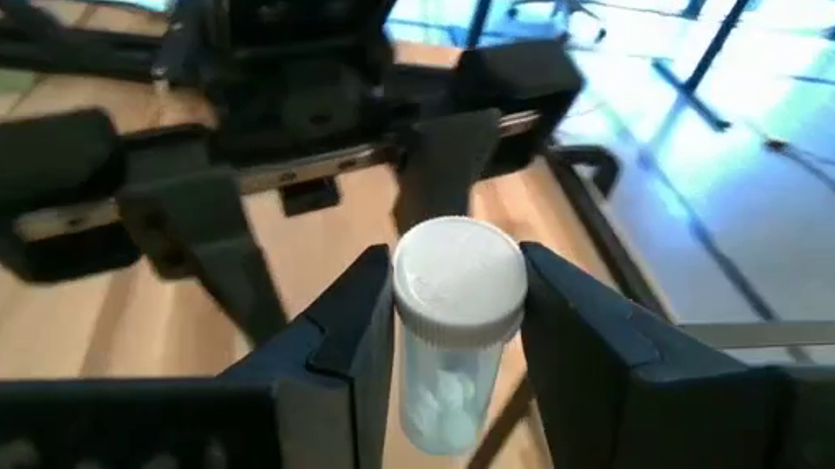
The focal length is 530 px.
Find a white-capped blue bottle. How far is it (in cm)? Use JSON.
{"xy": [459, 273], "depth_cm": 9.6}
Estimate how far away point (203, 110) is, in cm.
54.3
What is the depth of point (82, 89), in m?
0.530
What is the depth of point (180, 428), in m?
0.036
